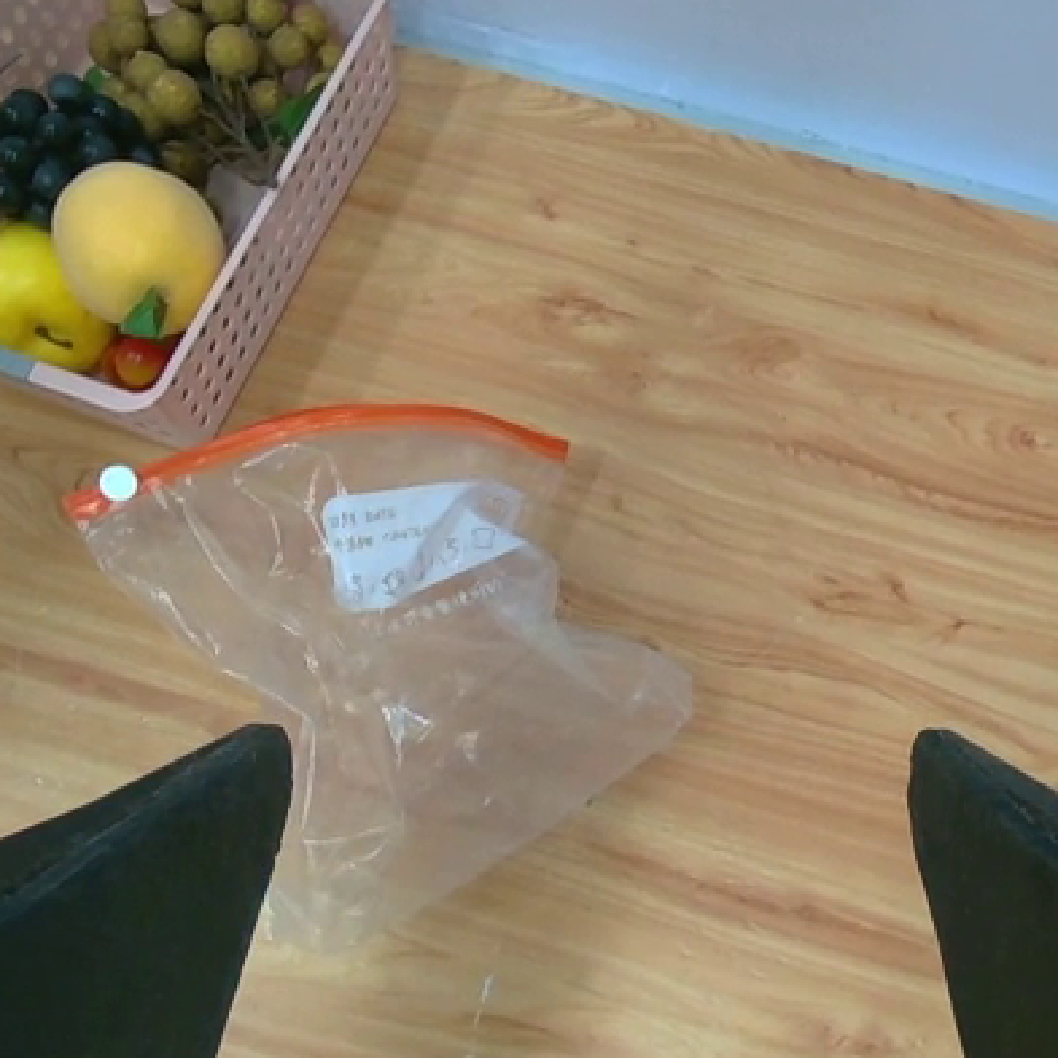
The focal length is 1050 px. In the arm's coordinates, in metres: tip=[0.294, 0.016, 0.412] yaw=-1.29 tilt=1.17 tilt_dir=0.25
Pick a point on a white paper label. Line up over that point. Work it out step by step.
White paper label: at (394, 542)
Going straight down, the gripper lands at: (584, 892)
Error right in the picture: about -0.087 m
Error up in the picture: about 0.146 m
Picture right, in the arm's axes = (cos(yaw), sin(yaw)) = (cos(-1.29), sin(-1.29)) = (0.277, -0.961)
Picture up, in the arm's axes = (-sin(yaw), cos(yaw)) = (0.961, 0.277)
Move = error right * picture right + error up * picture up = -0.087 * (0.277, -0.961) + 0.146 * (0.961, 0.277) = (0.116, 0.124) m
Goal = tip + move = (0.294, 0.016) + (0.116, 0.124) = (0.410, 0.140) m
Distance to move = sqrt(0.116^2 + 0.124^2) = 0.170 m
Lined up already (within 0.02 m)? 0.170 >= 0.02, so no
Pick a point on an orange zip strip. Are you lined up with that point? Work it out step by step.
Orange zip strip: at (84, 504)
Going straight down, the gripper lands at: (584, 892)
Error right in the picture: about -0.226 m
Error up in the picture: about 0.162 m
Picture right, in the arm's axes = (cos(yaw), sin(yaw)) = (cos(-1.29), sin(-1.29)) = (0.277, -0.961)
Picture up, in the arm's axes = (-sin(yaw), cos(yaw)) = (0.961, 0.277)
Move = error right * picture right + error up * picture up = -0.226 * (0.277, -0.961) + 0.162 * (0.961, 0.277) = (0.093, 0.262) m
Goal = tip + move = (0.294, 0.016) + (0.093, 0.262) = (0.387, 0.278) m
Distance to move = sqrt(0.093^2 + 0.262^2) = 0.278 m
Lined up (within 0.02 m)? 0.278 >= 0.02, so no
